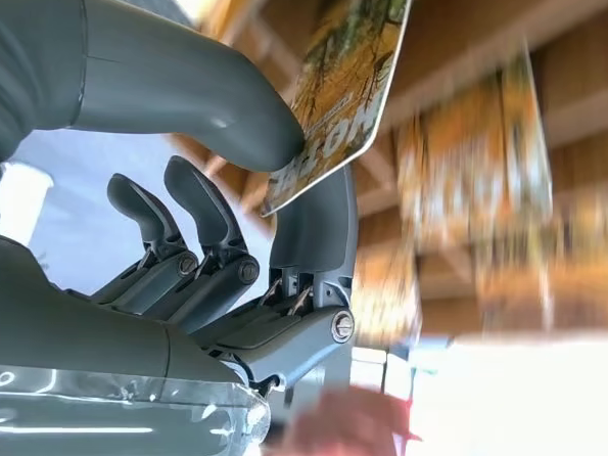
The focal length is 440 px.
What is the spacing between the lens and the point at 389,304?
0.727ft

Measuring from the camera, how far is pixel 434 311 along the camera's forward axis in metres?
0.203

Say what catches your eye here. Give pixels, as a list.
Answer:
- card [346,87]

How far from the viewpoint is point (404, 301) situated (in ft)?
0.707

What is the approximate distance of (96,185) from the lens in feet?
7.127

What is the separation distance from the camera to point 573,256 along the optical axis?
15.3cm

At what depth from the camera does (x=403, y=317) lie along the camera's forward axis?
0.218m

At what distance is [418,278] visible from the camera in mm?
209
